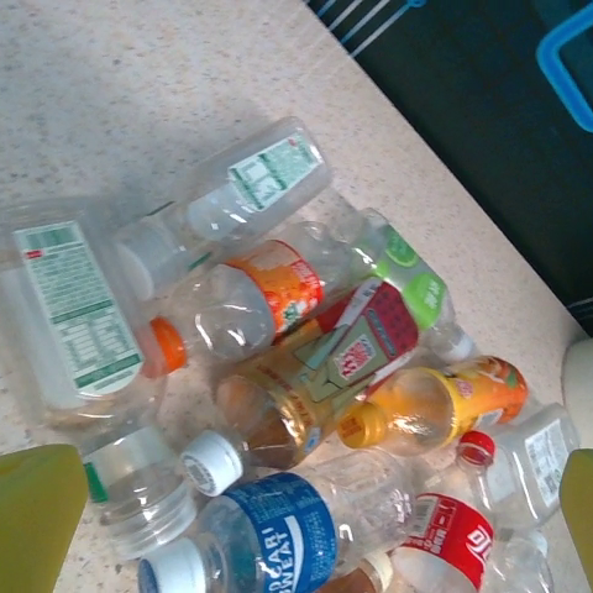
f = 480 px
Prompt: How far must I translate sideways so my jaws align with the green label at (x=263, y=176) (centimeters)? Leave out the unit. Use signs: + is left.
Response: 3.7

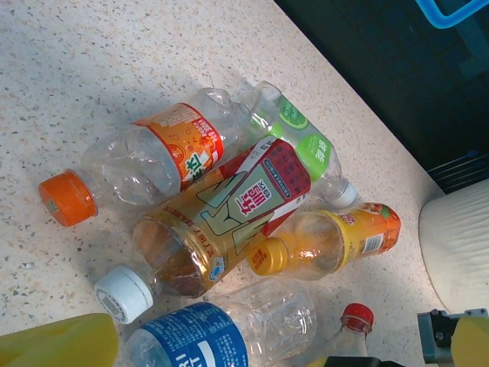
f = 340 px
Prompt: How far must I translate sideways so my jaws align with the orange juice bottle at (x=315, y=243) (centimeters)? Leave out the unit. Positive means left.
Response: -2.8

